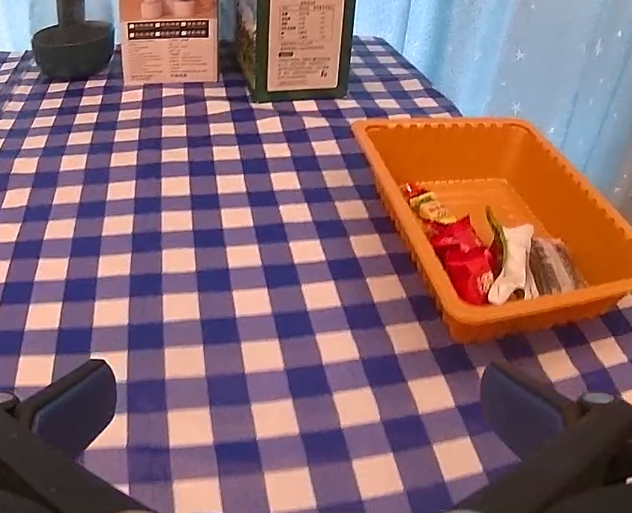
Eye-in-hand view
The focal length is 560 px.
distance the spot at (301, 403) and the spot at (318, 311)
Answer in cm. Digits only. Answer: 9.0
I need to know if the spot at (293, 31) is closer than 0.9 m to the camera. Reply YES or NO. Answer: YES
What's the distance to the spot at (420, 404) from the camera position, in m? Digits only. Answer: 0.381
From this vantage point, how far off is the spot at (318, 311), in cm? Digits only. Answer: 44.3
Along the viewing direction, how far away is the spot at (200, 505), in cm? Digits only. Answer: 30.9
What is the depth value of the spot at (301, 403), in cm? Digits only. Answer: 37.5
